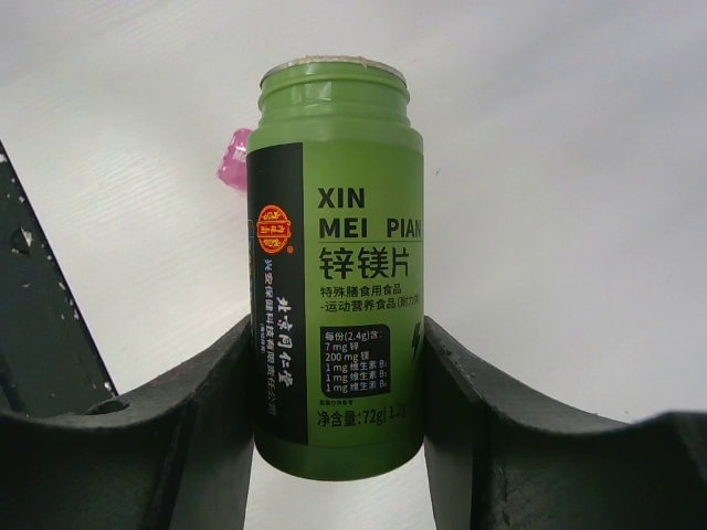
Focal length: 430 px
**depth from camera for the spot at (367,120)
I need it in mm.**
101 mm

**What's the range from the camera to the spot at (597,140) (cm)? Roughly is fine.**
32 cm

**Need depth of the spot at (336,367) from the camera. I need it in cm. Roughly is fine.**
10 cm

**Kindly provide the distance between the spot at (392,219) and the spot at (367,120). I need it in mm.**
24 mm

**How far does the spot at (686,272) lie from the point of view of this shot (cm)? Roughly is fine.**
30 cm

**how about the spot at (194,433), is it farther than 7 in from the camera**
No

